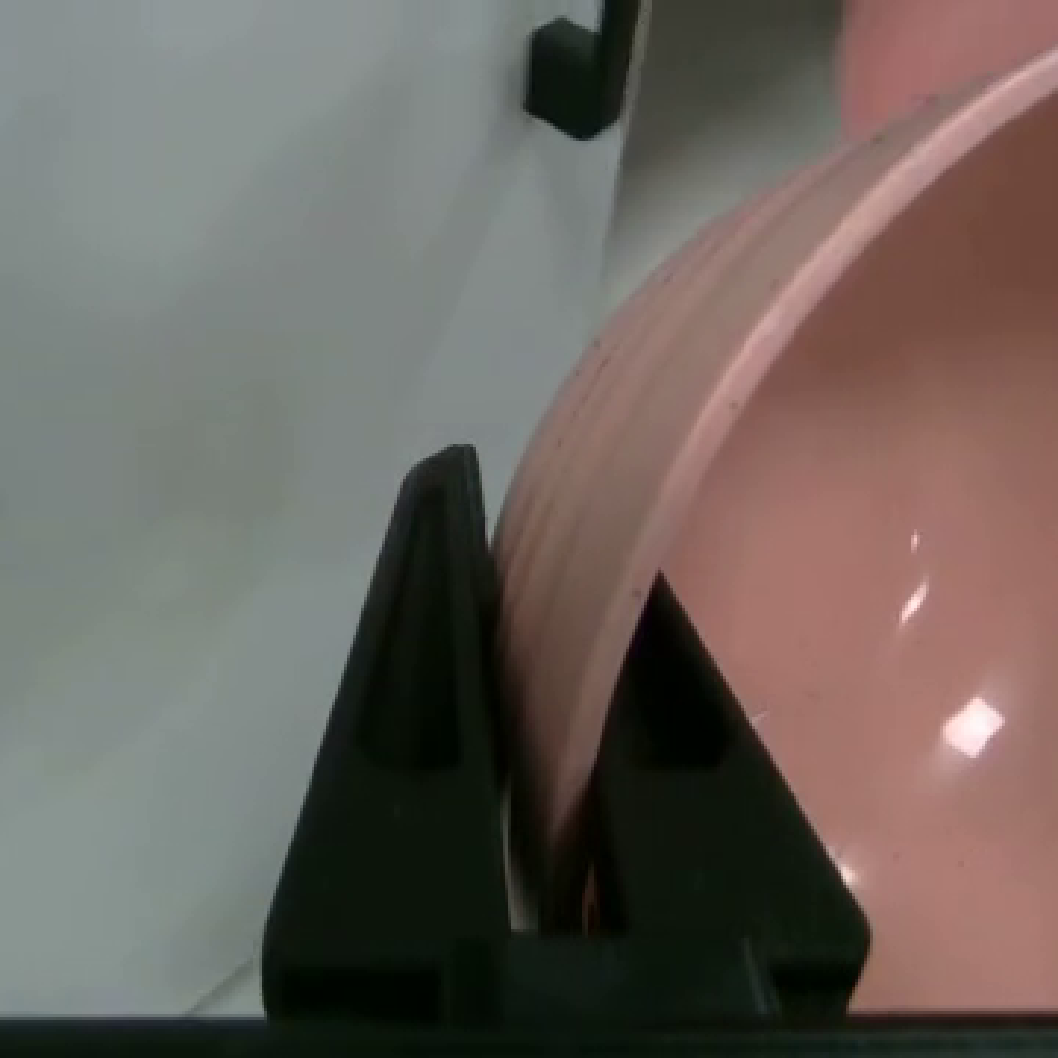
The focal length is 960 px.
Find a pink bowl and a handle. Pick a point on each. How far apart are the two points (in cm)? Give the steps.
Pink bowl: at (1006, 515), depth ~ 15.7 cm
Handle: at (580, 60), depth ~ 21.5 cm
Offset across the image ~ 12.1 cm
Depth offset = 21.5 - 15.7 = 5.8 cm
Distance = sqrt(offset across the image**2 + depth offset**2) = sqrt(12.1**2 + 5.8**2) = 13.4 cm
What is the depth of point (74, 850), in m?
0.319
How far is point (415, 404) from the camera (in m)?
0.289
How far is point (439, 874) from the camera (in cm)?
7.3
